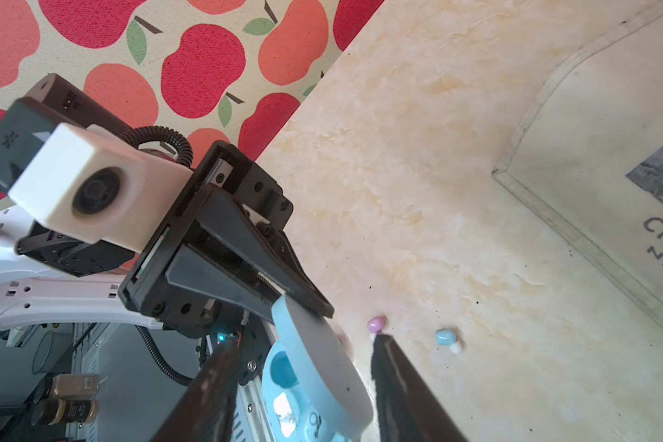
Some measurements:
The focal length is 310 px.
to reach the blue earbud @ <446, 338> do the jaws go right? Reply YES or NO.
YES
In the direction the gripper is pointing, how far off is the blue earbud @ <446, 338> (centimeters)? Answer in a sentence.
Projected onto the approach axis, the distance from the fingertips to the blue earbud @ <446, 338> comes to 17 cm.
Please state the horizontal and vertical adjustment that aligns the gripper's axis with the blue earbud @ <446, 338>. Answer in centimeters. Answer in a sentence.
Move the gripper 15 cm to the right and 21 cm down.
